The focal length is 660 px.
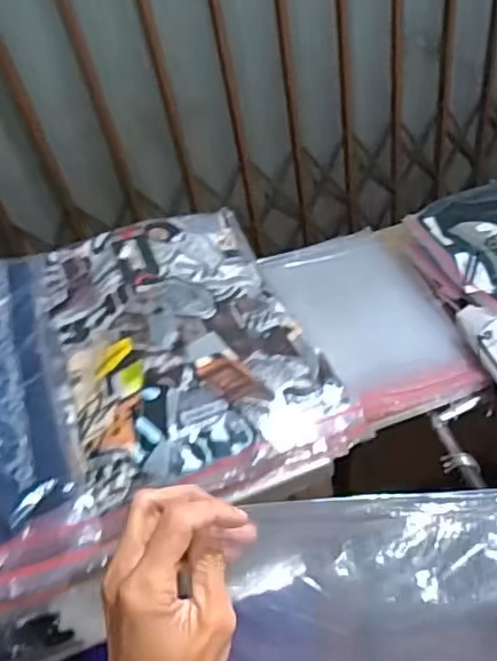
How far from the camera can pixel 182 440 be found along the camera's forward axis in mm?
632

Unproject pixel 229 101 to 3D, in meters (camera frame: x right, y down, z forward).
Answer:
(-0.033, -0.562, 1.761)

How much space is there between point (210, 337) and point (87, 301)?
179 mm

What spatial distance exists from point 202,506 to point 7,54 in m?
1.445

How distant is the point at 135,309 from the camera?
0.759 m

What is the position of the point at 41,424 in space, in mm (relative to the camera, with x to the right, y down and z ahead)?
(-199, 99, 674)

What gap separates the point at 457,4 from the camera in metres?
1.746

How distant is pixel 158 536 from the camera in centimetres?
35.3

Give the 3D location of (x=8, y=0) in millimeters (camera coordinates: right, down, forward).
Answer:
(-471, -655, 1518)

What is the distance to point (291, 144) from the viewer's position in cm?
186.9

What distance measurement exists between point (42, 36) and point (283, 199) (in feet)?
2.315

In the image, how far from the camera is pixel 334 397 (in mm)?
650

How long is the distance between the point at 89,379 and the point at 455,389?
482 millimetres

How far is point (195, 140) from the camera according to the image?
70.77 inches

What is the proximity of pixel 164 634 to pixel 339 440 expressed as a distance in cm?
34.2

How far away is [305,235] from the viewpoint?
205.3 cm

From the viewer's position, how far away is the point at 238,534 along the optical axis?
395mm
